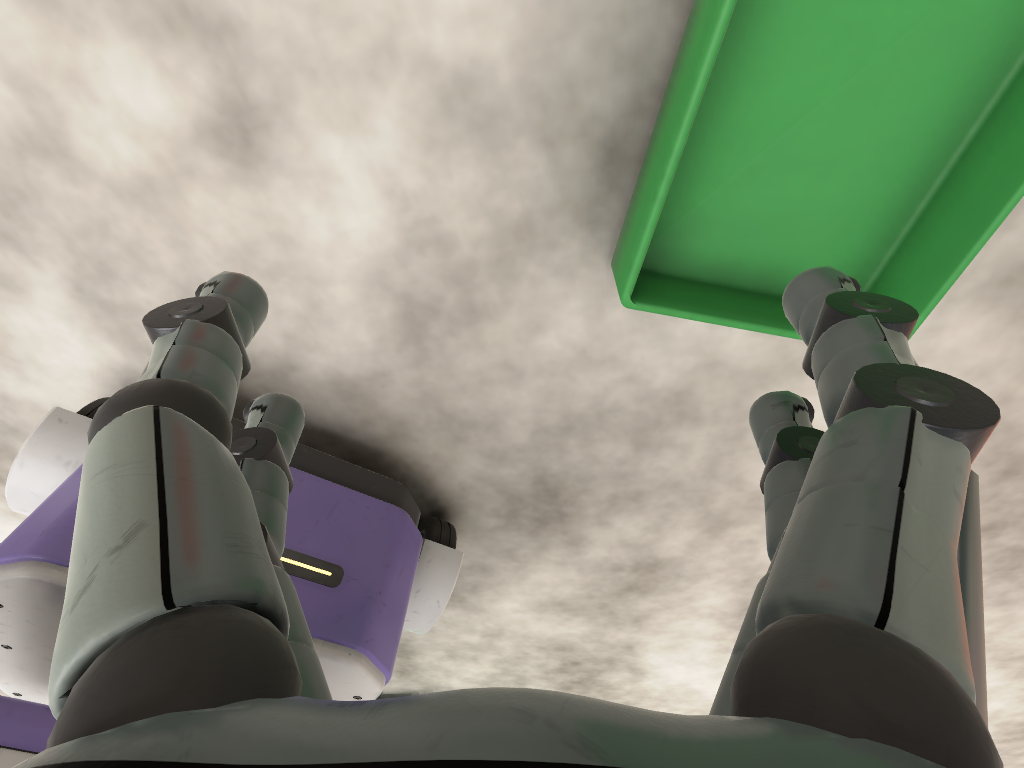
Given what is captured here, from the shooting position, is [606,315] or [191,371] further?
[606,315]

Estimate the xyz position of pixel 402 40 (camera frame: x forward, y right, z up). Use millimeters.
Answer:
(353, -79, 249)

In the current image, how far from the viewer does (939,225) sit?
37.8cm

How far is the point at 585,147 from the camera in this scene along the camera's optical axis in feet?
1.28

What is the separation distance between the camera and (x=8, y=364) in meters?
0.56

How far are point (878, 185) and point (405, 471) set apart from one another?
0.56 meters

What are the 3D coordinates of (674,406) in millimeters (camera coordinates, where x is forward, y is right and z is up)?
(544, 181, -25)

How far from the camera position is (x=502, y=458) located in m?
0.61

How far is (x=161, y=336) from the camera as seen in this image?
0.10 metres

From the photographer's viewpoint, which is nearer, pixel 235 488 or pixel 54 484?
pixel 235 488

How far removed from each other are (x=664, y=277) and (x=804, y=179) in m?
0.13

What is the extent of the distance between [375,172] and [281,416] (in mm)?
334

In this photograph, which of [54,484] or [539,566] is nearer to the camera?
[54,484]

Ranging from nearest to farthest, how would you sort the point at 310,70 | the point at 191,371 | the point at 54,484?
the point at 191,371 < the point at 310,70 < the point at 54,484

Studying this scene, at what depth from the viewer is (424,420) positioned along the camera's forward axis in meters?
0.58

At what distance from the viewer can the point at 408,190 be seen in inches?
16.40

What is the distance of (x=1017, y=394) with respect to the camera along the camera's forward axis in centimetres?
51.1

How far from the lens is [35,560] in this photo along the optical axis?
359 mm

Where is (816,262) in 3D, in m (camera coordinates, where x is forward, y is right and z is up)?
(0.428, 0.268, 0.107)

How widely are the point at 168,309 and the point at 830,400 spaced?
0.428 feet

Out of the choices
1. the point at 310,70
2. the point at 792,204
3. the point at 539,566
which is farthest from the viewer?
the point at 539,566

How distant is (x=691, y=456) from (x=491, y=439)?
243mm

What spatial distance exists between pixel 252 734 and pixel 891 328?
0.11m
